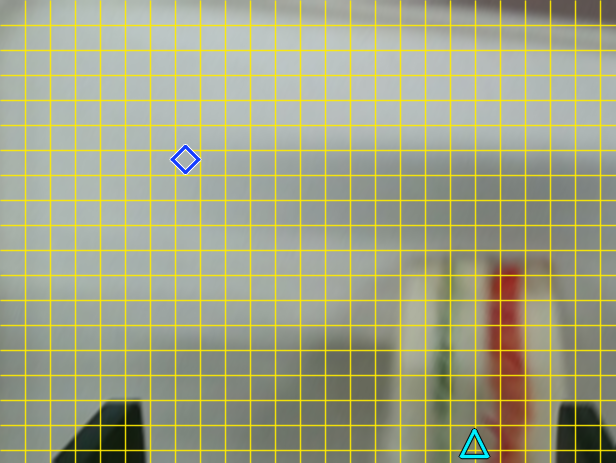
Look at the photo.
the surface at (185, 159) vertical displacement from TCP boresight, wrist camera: up by 0.049 meters
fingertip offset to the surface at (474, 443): right by 0.030 meters, down by 0.024 meters, forward by 0.029 meters
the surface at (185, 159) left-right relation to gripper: left
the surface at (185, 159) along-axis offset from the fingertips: 0.081 meters
